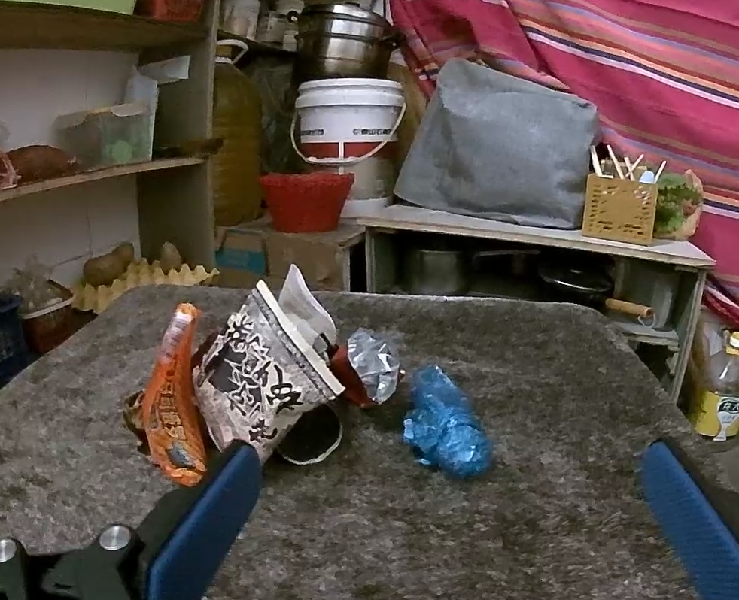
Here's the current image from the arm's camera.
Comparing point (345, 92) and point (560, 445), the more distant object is point (345, 92).
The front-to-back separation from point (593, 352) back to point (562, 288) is 45 cm.
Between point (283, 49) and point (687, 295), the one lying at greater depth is point (283, 49).
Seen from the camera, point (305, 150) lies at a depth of 120 cm.
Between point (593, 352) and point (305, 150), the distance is 96 cm.
